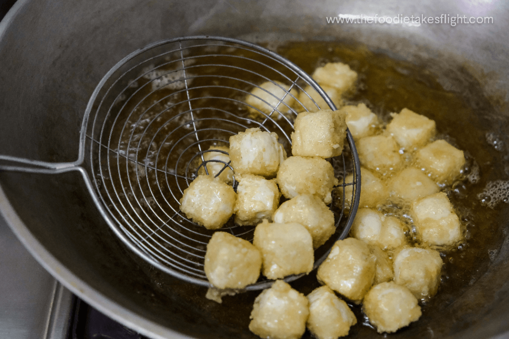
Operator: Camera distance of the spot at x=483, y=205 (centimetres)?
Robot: 25.4 cm
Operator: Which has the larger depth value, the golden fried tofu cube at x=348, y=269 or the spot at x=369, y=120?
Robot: the spot at x=369, y=120
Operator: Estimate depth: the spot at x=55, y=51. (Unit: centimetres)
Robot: 23.8 cm
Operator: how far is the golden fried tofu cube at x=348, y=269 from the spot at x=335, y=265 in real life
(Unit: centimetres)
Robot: 0.7 cm
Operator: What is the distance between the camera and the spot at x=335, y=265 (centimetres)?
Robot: 21.2 cm
